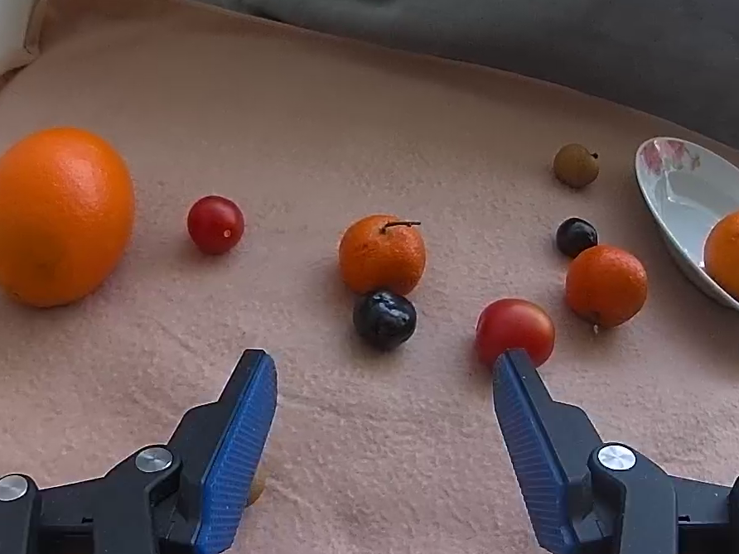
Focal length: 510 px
Operator: A horizontal line sweeps down the photo from the top edge. Which of the brown longan or the red tomato at 516,332 does it touch first?
[1] the brown longan
[2] the red tomato
Robot: 1
Operator: To close the gap between the cherry tomato at 215,224 and the brown longan by moving only the brown longan, which way should the arm slide it in the image, right or left?
[1] left
[2] right
Robot: 1
Operator: Which way should the gripper drift, left or right, to steer clear of the brown longan?
[1] left
[2] right
Robot: 1
Operator: Suppose someone at the camera is told the cherry tomato at 215,224 is leftward of the red tomato at 516,332. Were they told the truth?
[1] no
[2] yes
Robot: 2
